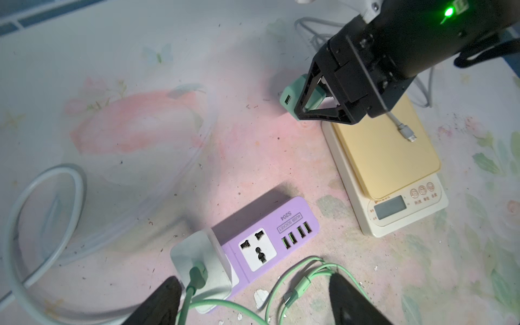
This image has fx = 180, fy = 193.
Is the white adapter at (213, 253) located on the left relative to the gripper in this image? Return a boolean.
true
whats the distance to the strip at (267, 239) from the gripper fingers
Report lengths in inches. Round it. Number only.
5
